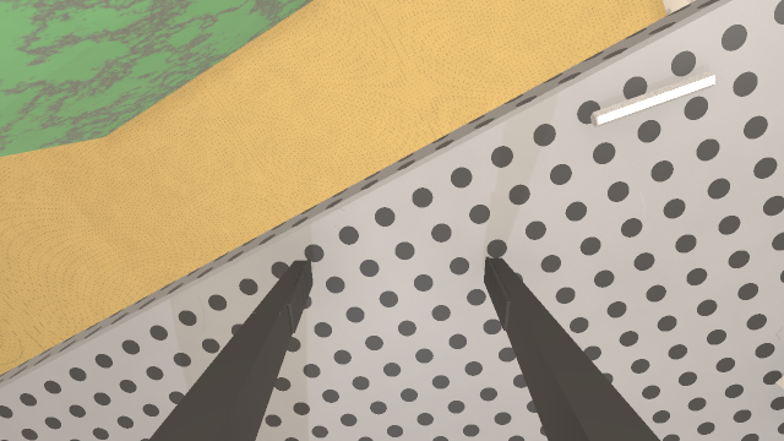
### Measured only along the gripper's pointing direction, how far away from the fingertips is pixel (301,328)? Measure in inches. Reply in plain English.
In the gripper's forward direction, the gap from the tips to pixel (301,328) measures 0.2 in.

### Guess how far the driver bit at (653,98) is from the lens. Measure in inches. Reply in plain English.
The distance from the camera to the driver bit at (653,98) is 6.0 in.

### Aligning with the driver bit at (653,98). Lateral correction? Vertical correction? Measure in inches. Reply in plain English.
In the wrist camera view, aligning the jaws with the driver bit at (653,98) takes a move of 3.9 in right and 3.0 in up.

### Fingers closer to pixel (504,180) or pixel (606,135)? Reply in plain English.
Measured against pixel (606,135) and pixel (504,180), the gripper tips sit closer to pixel (504,180).

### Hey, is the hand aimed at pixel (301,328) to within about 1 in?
No.

